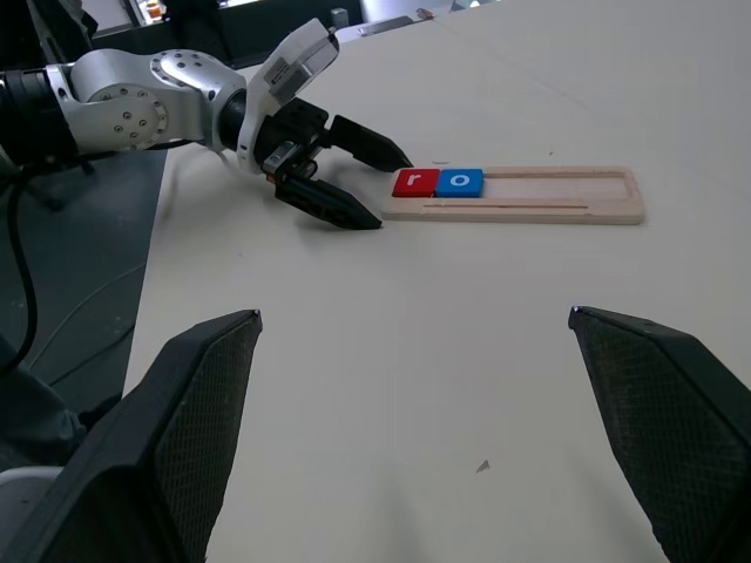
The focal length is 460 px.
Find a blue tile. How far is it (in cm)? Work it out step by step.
Location: (454, 182)
Edges: (438, 183), (481, 183)
Size in the image = 481 − 438 = 43 px
True size ≈ 3.0 cm
Distance = focal length × true size / size in the image = 460 × 3.0 / 43 = 32.1 cm
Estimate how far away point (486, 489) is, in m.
0.177
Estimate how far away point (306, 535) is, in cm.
17.6
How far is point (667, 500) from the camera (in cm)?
7.1
